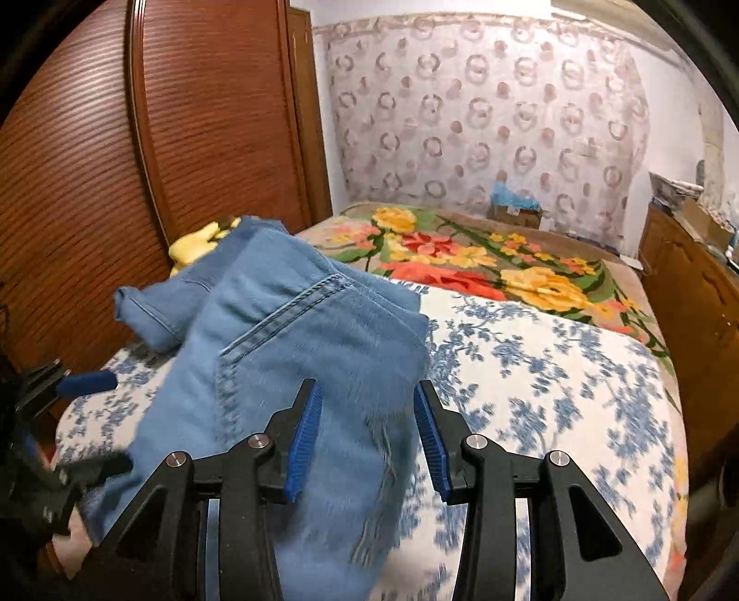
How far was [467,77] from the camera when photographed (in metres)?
1.291

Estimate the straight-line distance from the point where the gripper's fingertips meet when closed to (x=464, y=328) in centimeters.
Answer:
24.2

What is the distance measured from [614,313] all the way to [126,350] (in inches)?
48.79

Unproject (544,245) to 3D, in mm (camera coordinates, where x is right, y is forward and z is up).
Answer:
(761, 1102, 311)

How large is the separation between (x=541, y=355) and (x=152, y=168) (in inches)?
39.21

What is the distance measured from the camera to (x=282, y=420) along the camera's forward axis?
9.8 cm

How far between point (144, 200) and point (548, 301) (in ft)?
4.099

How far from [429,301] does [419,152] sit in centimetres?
177.7

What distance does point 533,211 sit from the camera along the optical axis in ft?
4.869

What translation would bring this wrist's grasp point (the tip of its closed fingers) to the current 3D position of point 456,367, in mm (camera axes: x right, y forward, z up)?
(89, 167, -16)

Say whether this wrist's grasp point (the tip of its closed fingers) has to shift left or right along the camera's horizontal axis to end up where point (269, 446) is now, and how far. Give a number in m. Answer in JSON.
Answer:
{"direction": "left", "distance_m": 0.030}

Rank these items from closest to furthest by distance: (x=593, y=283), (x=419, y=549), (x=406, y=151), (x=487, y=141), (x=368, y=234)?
1. (x=419, y=549)
2. (x=593, y=283)
3. (x=368, y=234)
4. (x=487, y=141)
5. (x=406, y=151)

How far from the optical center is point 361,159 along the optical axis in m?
1.997

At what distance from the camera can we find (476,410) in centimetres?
25.4

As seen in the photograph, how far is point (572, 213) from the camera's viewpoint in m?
1.458

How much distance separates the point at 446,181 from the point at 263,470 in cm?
205.7

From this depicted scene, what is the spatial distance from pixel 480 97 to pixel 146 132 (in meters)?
1.748

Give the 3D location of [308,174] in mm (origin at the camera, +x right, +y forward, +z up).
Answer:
(-286, 1270, 674)

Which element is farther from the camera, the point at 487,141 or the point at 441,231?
the point at 487,141

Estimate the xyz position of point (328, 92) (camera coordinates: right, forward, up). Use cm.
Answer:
(-29.7, 171.5, 165.4)

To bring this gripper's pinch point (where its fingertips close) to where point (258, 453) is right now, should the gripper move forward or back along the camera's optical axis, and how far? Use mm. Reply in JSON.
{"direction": "back", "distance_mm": 55}

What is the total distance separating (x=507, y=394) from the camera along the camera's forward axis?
26.2 cm

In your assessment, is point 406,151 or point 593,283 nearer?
point 593,283

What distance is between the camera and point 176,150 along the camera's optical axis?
2.155 ft

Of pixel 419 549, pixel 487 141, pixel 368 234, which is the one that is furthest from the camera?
pixel 487 141

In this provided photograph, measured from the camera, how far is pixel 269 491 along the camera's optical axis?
6.6 centimetres
